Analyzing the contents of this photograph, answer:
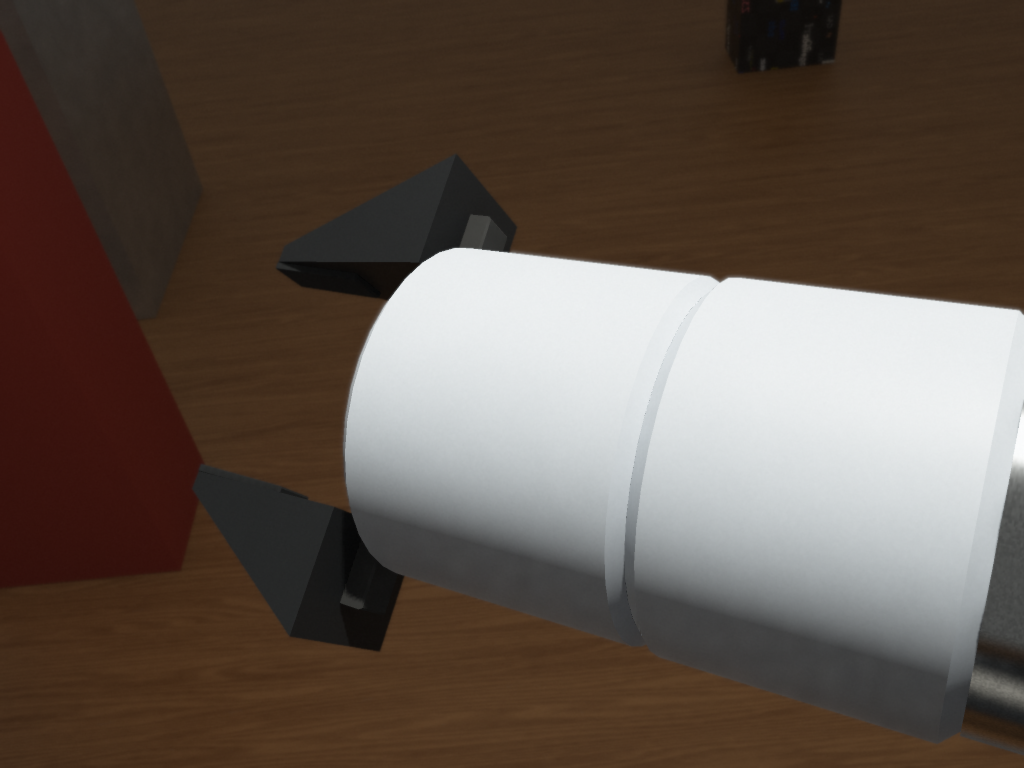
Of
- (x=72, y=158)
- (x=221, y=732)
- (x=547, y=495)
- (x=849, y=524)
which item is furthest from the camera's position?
(x=72, y=158)

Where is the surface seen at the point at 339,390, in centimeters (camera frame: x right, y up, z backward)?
(-32.6, -1.2, -182.6)

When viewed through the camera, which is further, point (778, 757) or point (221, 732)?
point (221, 732)

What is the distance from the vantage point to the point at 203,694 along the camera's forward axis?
1.38m

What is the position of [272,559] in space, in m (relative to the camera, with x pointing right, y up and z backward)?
(-0.051, -0.037, -0.205)

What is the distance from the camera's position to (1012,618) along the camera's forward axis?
13.5cm

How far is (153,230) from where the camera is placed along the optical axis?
6.846 feet

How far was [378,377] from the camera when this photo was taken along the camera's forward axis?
0.598ft

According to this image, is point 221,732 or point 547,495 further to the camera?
point 221,732

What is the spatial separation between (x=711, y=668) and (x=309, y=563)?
83mm

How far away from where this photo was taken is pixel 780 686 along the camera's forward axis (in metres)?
0.16

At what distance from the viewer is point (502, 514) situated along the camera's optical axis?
0.17 meters

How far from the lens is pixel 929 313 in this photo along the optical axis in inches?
6.19

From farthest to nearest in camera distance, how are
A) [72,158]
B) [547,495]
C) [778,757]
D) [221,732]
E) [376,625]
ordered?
[72,158] > [221,732] > [778,757] > [376,625] > [547,495]

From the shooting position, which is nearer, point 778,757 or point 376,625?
point 376,625

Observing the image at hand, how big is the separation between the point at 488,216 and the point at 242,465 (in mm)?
1566

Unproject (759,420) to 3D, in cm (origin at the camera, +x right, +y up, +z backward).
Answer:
(3.8, -0.6, -15.0)

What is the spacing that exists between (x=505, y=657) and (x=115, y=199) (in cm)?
120.8

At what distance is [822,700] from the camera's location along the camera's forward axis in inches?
6.29

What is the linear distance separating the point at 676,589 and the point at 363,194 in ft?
7.45

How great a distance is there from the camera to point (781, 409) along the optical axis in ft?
0.49

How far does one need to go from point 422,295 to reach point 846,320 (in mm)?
79

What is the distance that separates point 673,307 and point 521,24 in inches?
118.94
